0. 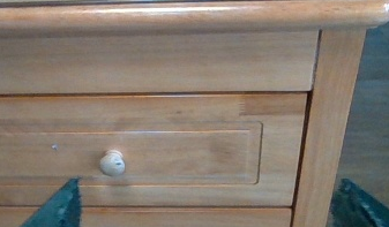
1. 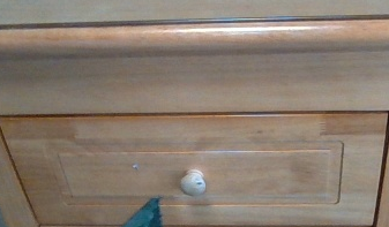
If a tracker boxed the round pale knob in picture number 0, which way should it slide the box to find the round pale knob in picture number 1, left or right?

right

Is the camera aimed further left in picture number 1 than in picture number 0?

yes

